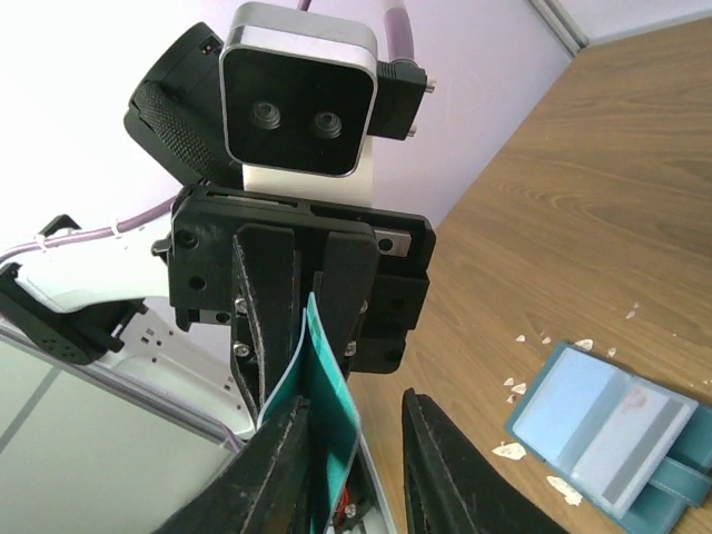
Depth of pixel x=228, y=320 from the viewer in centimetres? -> 18.5cm.
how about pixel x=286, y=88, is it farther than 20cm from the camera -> No.
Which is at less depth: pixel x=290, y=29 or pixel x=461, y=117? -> Pixel x=290, y=29.
